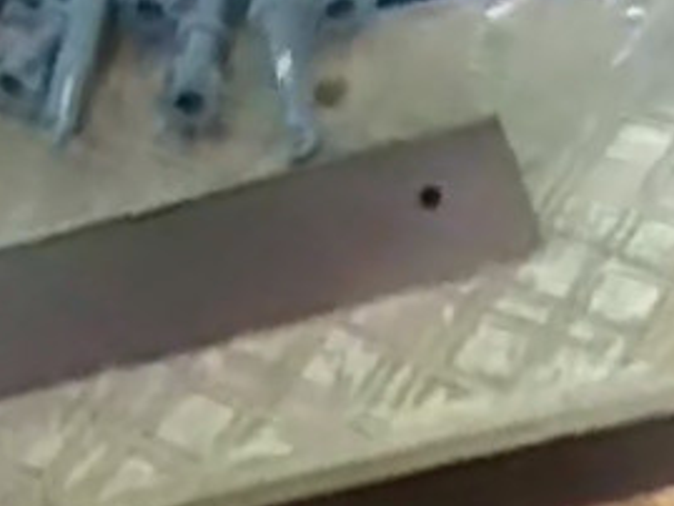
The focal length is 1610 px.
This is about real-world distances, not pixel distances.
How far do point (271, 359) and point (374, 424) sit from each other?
0.033 m

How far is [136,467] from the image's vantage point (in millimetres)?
369

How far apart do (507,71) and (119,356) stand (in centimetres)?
13.8

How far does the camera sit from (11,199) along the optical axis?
435 mm

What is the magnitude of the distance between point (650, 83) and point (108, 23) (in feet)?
0.496

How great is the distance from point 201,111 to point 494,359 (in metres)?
0.110

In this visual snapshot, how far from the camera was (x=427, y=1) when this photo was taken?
0.466m

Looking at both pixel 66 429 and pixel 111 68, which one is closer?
pixel 66 429

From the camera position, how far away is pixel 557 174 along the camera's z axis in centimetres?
42.0

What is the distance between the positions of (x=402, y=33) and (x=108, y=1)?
82 millimetres

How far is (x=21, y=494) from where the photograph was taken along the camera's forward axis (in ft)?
1.200

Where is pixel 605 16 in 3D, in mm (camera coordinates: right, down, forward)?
(77, -68, 460)

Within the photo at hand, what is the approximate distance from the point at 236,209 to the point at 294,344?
0.117ft

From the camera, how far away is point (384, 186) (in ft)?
1.306

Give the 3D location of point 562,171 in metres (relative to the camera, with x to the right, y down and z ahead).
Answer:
(0.059, -0.021, 0.420)

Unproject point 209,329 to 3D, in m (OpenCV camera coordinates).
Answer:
(-0.031, 0.019, 0.394)

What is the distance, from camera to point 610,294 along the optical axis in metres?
0.390

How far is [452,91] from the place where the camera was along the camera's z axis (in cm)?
44.4

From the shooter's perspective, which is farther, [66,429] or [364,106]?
[364,106]

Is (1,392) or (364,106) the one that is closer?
(1,392)

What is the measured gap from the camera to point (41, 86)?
1.443 feet
